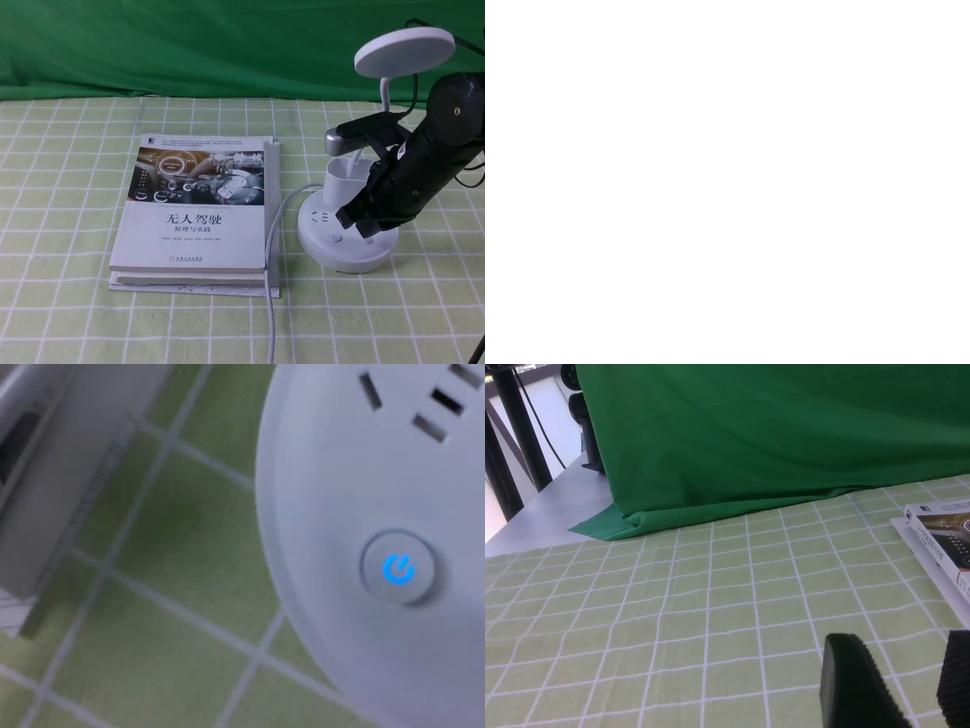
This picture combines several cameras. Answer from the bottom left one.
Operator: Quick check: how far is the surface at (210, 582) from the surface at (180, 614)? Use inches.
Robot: about 0.5in
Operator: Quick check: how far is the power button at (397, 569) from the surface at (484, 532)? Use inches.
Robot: about 0.8in
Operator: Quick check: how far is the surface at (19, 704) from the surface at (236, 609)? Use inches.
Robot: about 2.7in
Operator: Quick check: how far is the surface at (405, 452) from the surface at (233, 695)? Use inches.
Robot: about 3.3in
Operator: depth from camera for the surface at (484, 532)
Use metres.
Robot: about 0.142m
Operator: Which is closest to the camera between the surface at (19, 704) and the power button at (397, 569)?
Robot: the power button at (397, 569)
